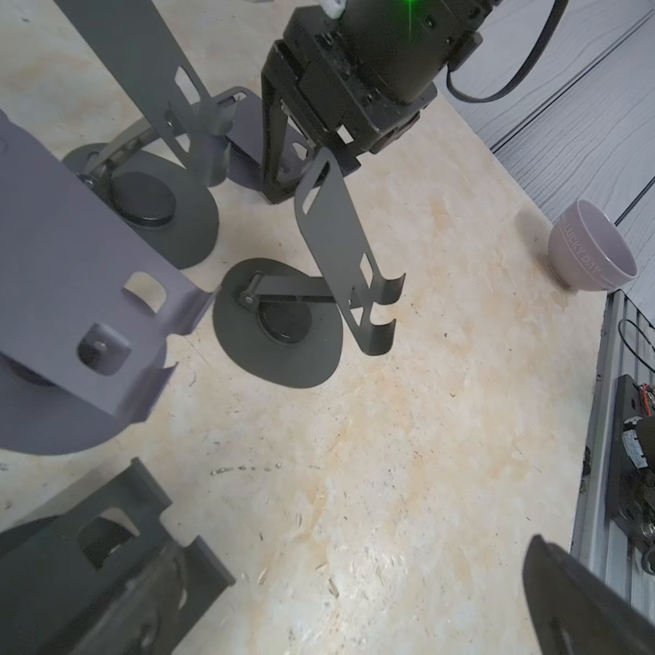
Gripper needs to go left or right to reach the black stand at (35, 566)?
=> Left, that's it.
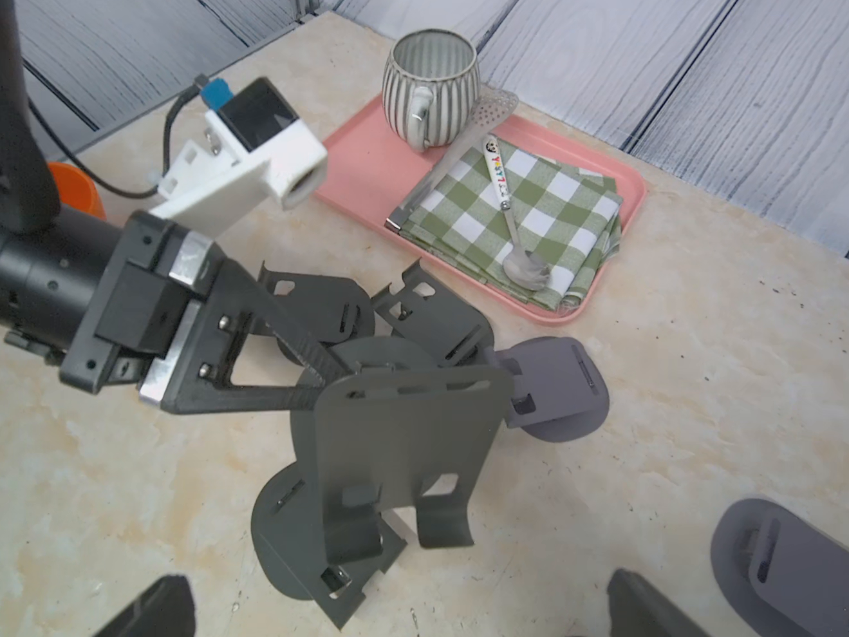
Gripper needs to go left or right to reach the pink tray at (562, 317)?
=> Right, that's it.
